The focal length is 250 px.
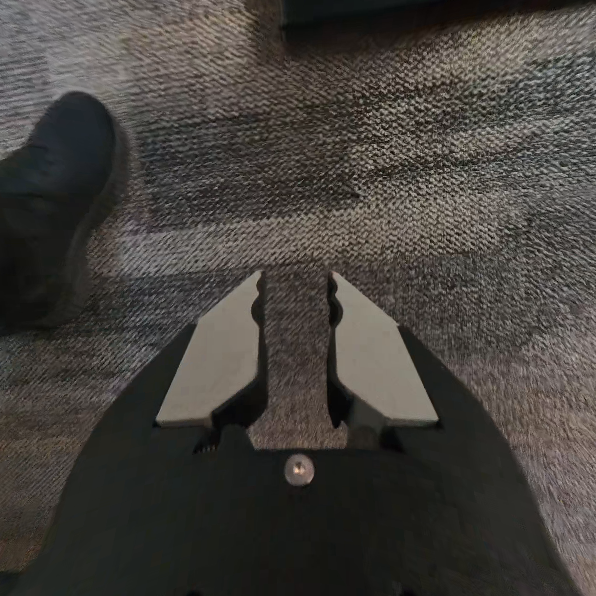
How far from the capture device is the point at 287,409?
0.38 meters

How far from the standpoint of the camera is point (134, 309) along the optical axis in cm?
37.3

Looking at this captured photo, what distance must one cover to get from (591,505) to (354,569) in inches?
23.17

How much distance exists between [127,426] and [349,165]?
346mm

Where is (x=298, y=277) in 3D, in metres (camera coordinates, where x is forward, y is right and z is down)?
(0.348, 0.001, -0.028)

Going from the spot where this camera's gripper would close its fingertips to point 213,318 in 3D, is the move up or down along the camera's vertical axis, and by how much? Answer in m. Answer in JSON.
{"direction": "down", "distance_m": 0.022}

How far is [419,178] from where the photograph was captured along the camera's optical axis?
1.039ft

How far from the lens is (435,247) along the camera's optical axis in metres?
0.33

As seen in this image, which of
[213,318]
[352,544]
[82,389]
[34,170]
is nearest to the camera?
[352,544]

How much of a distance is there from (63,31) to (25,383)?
50.9 centimetres

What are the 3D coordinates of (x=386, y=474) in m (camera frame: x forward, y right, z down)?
(0.049, 0.017, 0.035)

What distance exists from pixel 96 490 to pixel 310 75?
0.41m

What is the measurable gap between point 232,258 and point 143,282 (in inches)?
5.41

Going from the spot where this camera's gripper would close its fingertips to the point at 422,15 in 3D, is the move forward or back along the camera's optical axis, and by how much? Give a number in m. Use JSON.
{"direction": "forward", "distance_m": 0.138}

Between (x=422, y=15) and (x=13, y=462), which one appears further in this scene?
(x=13, y=462)

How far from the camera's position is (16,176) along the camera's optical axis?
263 mm

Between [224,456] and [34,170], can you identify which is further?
[34,170]

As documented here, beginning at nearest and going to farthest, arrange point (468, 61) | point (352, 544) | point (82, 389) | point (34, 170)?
point (352, 544), point (34, 170), point (468, 61), point (82, 389)

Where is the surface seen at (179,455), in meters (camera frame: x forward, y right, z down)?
(0.055, -0.026, 0.035)

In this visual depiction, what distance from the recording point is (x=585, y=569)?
0.38m

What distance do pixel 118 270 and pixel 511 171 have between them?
54.1 cm

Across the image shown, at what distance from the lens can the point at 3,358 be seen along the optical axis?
400mm

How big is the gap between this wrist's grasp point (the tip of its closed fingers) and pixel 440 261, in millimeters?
260

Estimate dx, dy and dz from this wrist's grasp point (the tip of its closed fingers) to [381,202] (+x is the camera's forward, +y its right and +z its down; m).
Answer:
(0.172, 0.109, -0.110)

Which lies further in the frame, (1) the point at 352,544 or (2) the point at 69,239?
(2) the point at 69,239

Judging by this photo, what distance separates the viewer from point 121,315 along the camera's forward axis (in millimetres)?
376

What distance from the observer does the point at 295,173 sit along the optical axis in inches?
12.91
